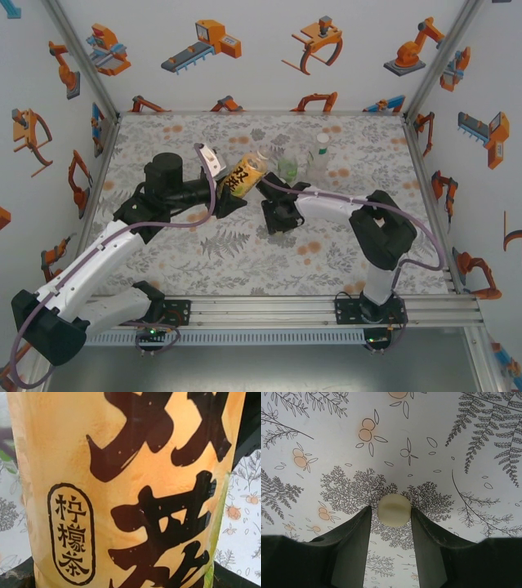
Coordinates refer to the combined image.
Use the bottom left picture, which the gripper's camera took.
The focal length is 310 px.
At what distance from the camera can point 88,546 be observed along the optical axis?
0.068m

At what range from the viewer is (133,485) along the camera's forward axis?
0.062 metres

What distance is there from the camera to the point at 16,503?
1.425 ft

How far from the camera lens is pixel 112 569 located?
6.9cm

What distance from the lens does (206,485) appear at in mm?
69

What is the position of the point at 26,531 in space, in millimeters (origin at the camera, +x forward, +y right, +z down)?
(416, -142, 56)

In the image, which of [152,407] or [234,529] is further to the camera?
[234,529]

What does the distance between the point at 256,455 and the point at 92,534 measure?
18.61 inches

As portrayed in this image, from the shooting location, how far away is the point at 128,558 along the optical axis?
0.222 ft

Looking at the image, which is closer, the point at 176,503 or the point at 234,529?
the point at 176,503

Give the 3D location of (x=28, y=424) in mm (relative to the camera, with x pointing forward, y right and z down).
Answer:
(64, -21, -13)

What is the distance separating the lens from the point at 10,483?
17.66 inches

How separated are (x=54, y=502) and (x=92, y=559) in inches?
0.60

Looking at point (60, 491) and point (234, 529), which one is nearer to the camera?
point (60, 491)

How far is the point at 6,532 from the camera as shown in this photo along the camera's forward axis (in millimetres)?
414
